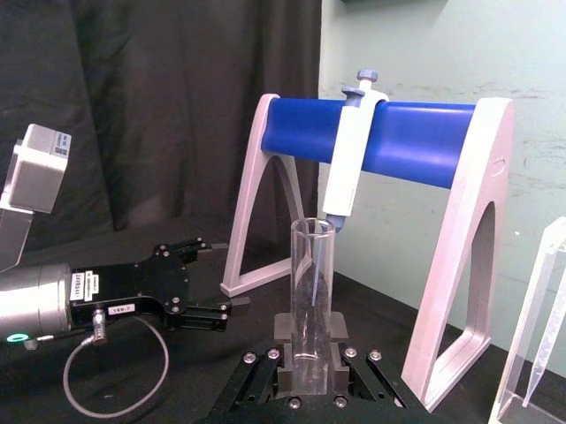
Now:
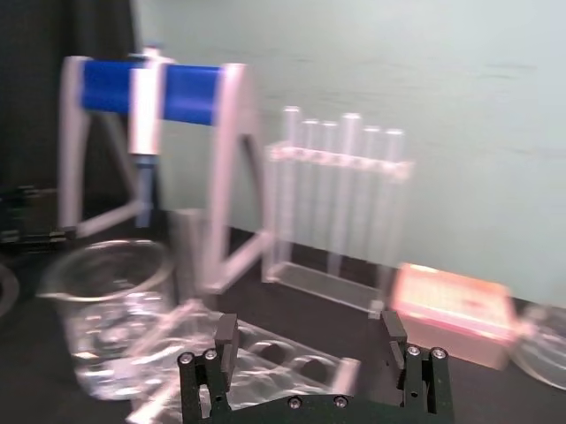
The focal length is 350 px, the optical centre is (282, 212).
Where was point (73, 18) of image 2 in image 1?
[262, 60]
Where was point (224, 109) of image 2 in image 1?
[471, 165]
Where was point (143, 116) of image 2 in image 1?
[345, 166]
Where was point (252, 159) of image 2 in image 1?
[485, 235]
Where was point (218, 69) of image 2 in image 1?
[464, 107]
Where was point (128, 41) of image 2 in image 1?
[309, 81]
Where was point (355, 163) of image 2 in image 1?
out of view
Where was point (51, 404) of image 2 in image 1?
out of view
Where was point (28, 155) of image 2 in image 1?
[202, 190]
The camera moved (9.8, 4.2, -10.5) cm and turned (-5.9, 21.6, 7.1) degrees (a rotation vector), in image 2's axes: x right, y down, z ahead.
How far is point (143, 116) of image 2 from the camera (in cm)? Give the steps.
In image 1: (345, 166)
Lens distortion: small
Without the rotation = (345, 166) rotated by (5.9, -21.6, -7.1) degrees = (203, 129)
Parallax in x = 203 − 143 = 60 px
Pixels from centre = 203 − 282 = -79 px
Depth = (focal length × move right − pixels from centre × move ahead) / parallax = (350 × 9.8 − (-79) × (-10.5)) / 60 = (3430 − 829.5) / 60 = 2600.5 / 60 = 43.3 cm
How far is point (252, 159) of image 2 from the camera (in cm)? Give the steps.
In image 1: (485, 235)
Lens distortion: small
Without the rotation = (485, 235) rotated by (5.9, -21.6, -7.1) degrees = (334, 183)
Parallax in x = 334 − 252 = 82 px
Pixels from centre = 334 − 282 = 52 px
Depth = (focal length × move right − pixels from centre × move ahead) / parallax = (350 × 9.8 − 52 × (-10.5)) / 82 = (3430 − (-546)) / 82 = 3976 / 82 = 48.5 cm
